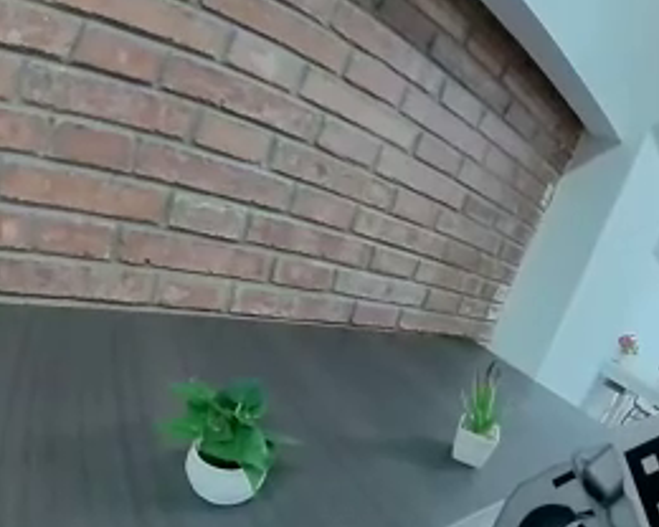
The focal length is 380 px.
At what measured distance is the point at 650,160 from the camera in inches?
31.75

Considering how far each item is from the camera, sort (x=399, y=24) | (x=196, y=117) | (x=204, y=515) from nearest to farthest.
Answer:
(x=204, y=515), (x=196, y=117), (x=399, y=24)

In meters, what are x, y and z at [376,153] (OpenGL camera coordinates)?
(0.075, 0.199, -0.721)

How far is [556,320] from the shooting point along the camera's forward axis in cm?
86.7

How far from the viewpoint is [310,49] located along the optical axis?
0.619 metres

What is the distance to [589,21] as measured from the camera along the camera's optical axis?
63.0cm

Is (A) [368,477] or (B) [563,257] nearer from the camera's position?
(A) [368,477]

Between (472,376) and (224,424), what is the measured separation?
1.848 feet

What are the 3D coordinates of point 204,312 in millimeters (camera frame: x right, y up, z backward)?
(-206, -74, -675)

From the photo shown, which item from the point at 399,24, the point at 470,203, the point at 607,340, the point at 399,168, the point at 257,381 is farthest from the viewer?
the point at 607,340

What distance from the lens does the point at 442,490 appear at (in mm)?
353

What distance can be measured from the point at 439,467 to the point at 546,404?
0.412m

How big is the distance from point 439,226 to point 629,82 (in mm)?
607

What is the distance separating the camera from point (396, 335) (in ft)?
2.745

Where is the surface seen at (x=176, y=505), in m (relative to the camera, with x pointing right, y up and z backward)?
(-0.137, -0.177, -0.289)

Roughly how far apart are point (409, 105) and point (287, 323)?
0.448 meters

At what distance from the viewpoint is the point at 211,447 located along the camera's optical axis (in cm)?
27.5

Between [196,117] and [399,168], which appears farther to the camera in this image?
[399,168]

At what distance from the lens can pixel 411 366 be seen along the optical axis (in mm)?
686

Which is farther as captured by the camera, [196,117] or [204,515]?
[196,117]

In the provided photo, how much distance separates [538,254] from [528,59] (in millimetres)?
502

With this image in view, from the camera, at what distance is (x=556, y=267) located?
0.900 meters

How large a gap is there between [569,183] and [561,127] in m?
0.154
